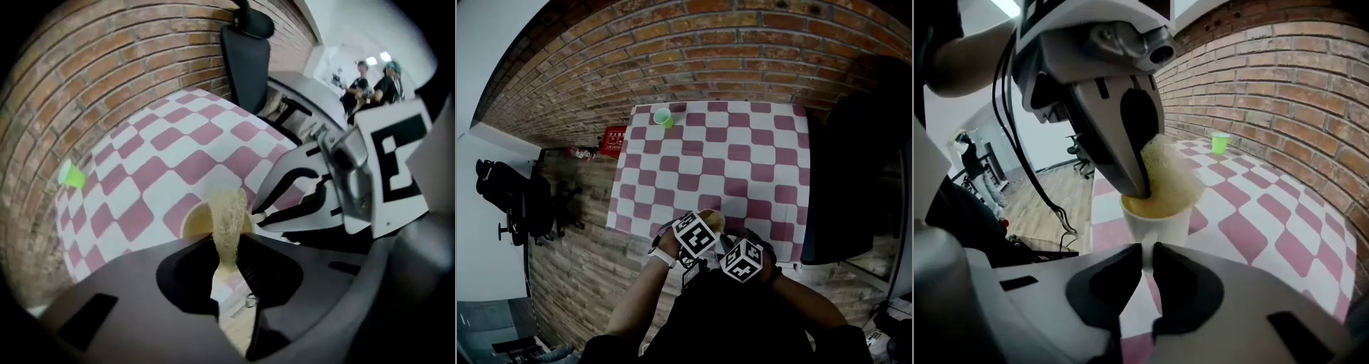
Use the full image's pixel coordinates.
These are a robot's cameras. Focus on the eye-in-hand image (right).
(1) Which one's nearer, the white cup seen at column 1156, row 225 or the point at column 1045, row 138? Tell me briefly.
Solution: I'd say the white cup seen at column 1156, row 225.
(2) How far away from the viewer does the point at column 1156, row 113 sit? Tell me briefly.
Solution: Approximately 123 mm.
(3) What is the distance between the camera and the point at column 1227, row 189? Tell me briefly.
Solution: Depth: 258 mm.
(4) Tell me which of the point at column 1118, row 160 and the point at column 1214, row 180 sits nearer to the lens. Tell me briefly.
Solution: The closer one is the point at column 1118, row 160.
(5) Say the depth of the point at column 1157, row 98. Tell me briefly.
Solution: It's about 122 mm away.
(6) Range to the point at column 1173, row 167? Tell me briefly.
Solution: Its depth is about 106 mm.
